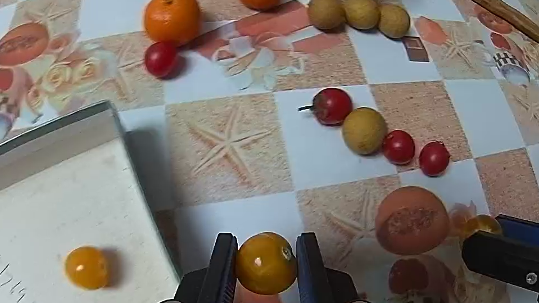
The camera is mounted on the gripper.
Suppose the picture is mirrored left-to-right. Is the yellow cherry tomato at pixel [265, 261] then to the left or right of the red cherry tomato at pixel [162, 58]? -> left
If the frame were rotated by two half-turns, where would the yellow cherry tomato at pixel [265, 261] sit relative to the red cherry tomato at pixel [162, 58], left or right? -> right
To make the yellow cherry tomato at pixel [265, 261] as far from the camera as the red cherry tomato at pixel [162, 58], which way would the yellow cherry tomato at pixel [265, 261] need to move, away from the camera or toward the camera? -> away from the camera
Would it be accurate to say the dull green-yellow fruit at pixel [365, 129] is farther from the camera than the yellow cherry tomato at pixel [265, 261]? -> yes
